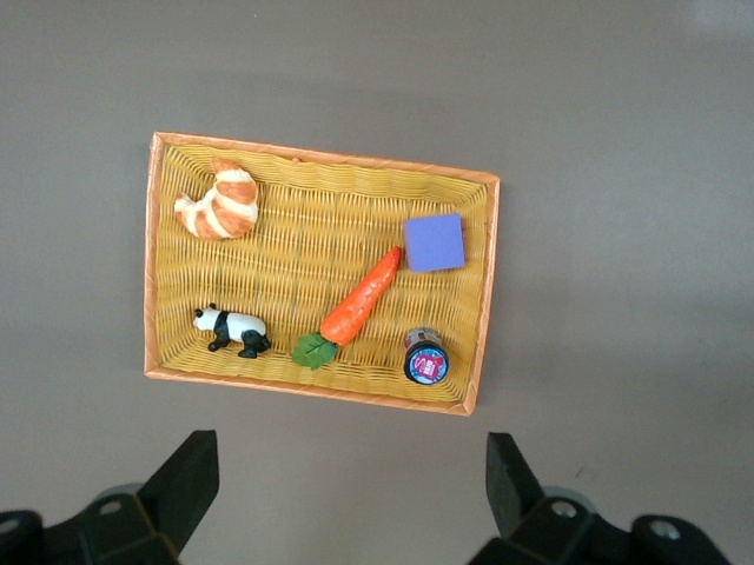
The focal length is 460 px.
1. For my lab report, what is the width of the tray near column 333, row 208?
Approx. 10.8 inches.
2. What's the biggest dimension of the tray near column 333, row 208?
Approx. 15.7 inches.
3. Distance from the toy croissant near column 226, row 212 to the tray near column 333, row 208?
Approx. 5.0 inches.
